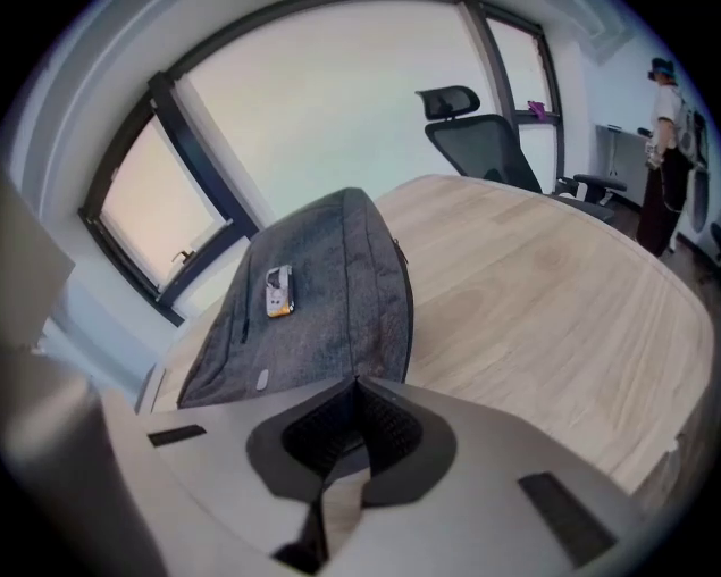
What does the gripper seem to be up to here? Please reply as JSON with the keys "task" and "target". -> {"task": "possibly reaching toward or handling something on the table", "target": "unclear, perhaps the dark grey bag or the small item on it"}
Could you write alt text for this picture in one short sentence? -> A gripper faces a dark grey bag on a light wooden table in an office, with a chair and a person in the background.
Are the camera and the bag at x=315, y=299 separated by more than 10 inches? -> No
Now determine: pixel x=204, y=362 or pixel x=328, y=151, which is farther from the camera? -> Pixel x=328, y=151, by depth.
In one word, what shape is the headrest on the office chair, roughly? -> Rectangular
